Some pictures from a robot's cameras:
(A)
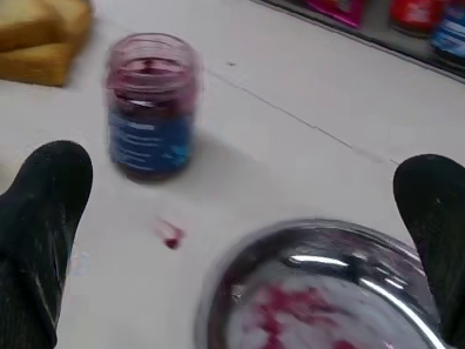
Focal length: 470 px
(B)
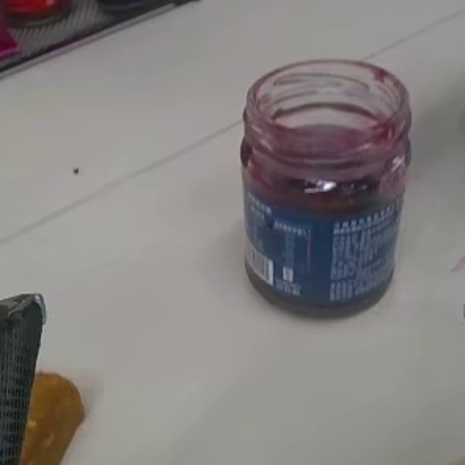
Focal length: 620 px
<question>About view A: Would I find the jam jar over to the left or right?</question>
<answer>left</answer>
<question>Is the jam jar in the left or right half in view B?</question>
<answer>right</answer>
